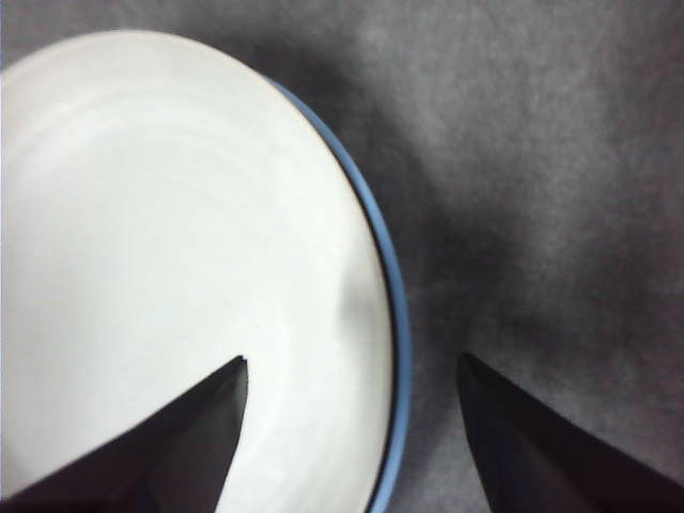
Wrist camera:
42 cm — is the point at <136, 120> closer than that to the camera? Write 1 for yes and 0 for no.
1

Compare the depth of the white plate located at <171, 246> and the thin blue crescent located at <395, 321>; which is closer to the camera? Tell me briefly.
The thin blue crescent is closer to the camera.

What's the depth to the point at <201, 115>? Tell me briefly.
About 17 cm.

